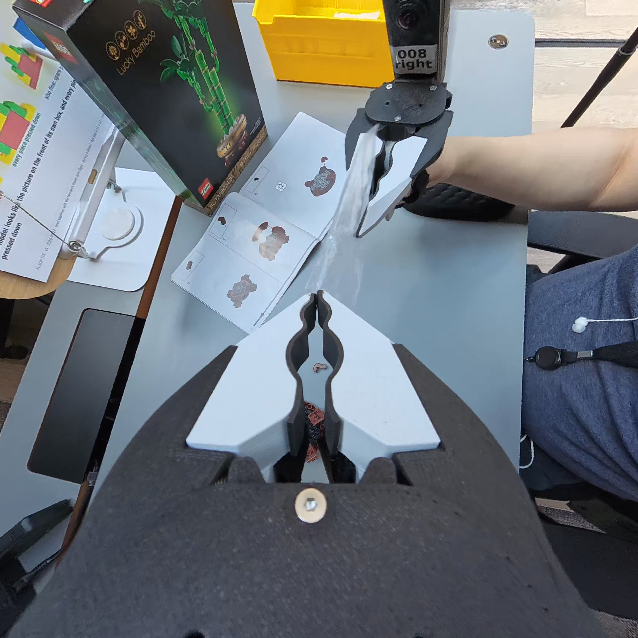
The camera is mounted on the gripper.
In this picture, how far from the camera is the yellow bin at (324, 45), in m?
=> 0.441 m
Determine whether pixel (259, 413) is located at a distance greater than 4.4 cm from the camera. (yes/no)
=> yes
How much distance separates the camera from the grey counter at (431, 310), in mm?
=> 408 mm
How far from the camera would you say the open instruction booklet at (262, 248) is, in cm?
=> 44.1 cm
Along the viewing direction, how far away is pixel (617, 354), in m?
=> 0.301 m
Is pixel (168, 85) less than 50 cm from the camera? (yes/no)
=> yes
